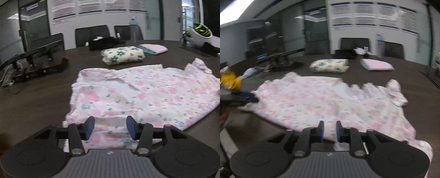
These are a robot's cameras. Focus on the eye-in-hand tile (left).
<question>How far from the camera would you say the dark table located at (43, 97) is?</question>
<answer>0.283 metres</answer>
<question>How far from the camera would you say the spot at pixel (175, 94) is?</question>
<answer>0.236 metres</answer>
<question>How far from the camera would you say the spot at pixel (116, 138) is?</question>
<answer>0.138 metres</answer>
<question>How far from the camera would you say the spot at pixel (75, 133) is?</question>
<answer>0.081 metres</answer>
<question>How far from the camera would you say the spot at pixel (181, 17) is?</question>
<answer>2.670 metres</answer>
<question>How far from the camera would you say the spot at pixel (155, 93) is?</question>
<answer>0.238 metres</answer>
